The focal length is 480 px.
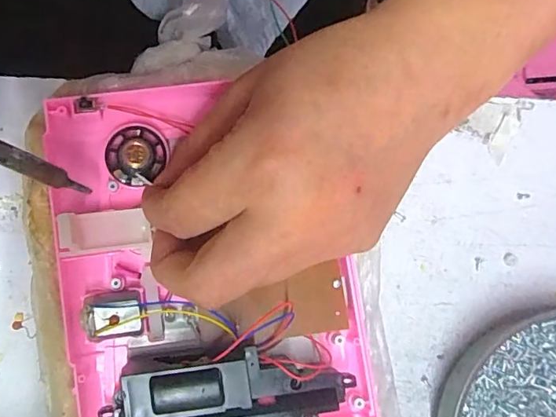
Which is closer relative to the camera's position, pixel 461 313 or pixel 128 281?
pixel 128 281

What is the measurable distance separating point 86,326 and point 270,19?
0.26 m

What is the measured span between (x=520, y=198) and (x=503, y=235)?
0.077 feet

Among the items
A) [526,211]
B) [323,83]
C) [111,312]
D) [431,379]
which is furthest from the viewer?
[526,211]

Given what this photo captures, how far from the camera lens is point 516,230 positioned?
11.81 inches

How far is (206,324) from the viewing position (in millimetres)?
217

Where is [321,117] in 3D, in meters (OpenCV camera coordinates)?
(0.013, -0.030, 0.164)

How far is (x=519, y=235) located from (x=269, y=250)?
7.42 inches

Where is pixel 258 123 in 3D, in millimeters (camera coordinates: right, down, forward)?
(-7, -28, 160)

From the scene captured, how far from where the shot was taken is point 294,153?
0.16m

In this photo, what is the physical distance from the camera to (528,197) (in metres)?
0.30

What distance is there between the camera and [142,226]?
212mm

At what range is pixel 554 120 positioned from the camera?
1.030ft

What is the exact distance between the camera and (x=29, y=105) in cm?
25.1

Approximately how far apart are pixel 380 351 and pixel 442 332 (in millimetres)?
62

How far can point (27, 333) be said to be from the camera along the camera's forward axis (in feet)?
0.76

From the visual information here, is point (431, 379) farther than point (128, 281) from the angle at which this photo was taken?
Yes

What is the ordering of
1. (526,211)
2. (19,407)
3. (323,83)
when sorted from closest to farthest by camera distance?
(323,83) → (19,407) → (526,211)

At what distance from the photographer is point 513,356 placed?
11.02 inches

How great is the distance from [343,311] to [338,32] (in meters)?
0.12

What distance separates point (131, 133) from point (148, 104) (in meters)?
0.02

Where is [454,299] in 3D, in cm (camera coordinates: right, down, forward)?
(9.3, 5.0, 28.4)

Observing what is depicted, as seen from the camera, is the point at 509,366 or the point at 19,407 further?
the point at 509,366
